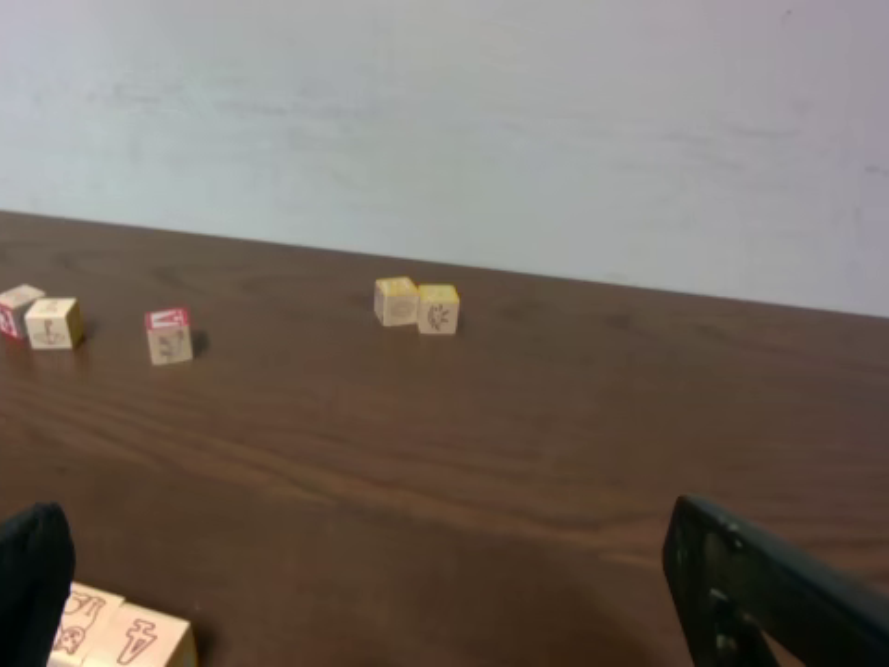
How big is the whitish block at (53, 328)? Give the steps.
True span ≈ 3.7 cm
Edge pixels: (53, 299), (53, 349)
Apparent span = 349 - 299 = 50 px
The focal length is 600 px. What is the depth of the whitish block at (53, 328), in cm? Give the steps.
Distance = focal length × true span / apparent span = 600 × 3.7 / 50 = 44.4 cm
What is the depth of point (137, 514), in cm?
31.7
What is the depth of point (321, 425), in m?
0.38
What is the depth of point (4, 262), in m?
0.58
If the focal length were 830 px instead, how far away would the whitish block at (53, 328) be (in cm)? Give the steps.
Distance = focal length × true span / apparent span = 830 × 3.7 / 50 = 61.4 cm
